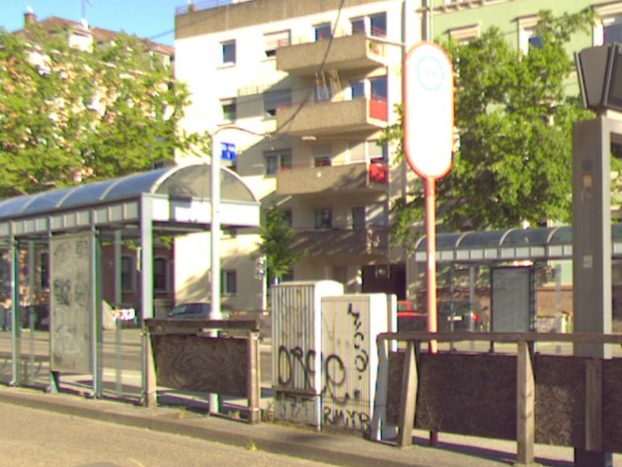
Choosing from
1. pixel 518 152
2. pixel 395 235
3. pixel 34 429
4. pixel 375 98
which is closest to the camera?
pixel 34 429

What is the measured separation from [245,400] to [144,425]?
1.38m

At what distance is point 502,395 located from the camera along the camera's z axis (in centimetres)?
739

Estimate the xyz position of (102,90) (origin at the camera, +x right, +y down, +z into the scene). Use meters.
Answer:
(-9.83, -6.78, 50.36)

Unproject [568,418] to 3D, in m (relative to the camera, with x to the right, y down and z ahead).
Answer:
(1.93, 1.36, 6.82)

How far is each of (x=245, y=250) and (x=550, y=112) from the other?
18867mm

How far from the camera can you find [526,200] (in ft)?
113

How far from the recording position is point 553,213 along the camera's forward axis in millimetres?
29597

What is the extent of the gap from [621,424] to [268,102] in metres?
41.4

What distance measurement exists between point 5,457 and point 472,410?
4.63 m

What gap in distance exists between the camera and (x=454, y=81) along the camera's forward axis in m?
8.62

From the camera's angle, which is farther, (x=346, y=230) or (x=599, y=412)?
(x=346, y=230)

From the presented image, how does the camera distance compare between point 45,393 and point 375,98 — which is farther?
point 375,98

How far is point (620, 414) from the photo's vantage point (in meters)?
6.42

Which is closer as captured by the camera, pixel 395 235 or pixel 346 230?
pixel 395 235

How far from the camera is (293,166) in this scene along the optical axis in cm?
4561

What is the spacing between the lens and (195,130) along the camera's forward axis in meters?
50.0

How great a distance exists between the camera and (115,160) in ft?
153

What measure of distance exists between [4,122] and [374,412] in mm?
43702

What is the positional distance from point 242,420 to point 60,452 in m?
1.98

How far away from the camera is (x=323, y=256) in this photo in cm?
4221

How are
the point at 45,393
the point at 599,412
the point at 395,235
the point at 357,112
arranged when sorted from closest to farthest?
the point at 599,412, the point at 45,393, the point at 395,235, the point at 357,112

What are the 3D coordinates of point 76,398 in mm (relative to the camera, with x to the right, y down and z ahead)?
(-3138, 2237, 13954)
